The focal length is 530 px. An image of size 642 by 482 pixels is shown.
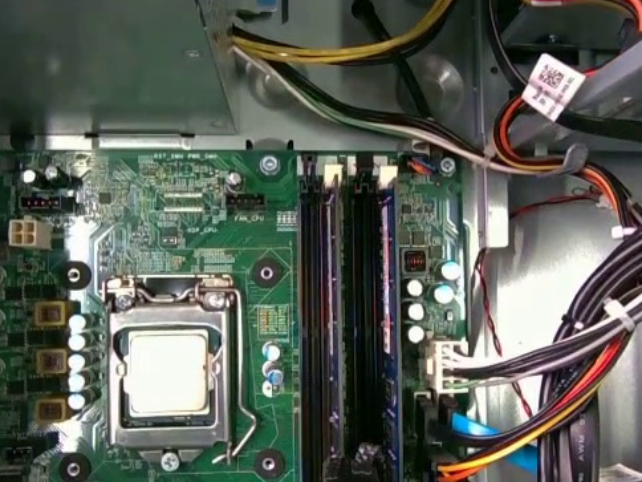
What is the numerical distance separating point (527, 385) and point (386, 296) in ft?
0.264

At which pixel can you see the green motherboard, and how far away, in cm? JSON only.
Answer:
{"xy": [181, 215], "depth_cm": 21.0}

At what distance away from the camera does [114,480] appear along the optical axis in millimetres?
197

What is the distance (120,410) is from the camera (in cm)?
19.5

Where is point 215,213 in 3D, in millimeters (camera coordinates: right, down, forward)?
(-42, -11, 211)

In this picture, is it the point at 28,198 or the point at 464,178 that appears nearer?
the point at 28,198

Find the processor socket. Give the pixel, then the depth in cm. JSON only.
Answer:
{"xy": [167, 372], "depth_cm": 19.8}

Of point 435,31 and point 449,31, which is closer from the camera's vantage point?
point 435,31

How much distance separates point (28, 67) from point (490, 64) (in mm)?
178

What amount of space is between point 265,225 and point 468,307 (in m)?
0.093

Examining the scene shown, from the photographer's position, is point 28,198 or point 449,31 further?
point 449,31

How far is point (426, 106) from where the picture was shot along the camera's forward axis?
0.750ft

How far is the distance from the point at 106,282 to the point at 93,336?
2.2cm

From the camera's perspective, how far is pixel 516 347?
0.756ft

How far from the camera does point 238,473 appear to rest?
201 millimetres

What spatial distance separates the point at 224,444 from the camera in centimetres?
20.1

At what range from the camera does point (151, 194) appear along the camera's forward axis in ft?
0.689

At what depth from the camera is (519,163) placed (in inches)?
7.89

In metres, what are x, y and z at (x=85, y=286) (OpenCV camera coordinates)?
(-0.092, 0.018, 0.204)
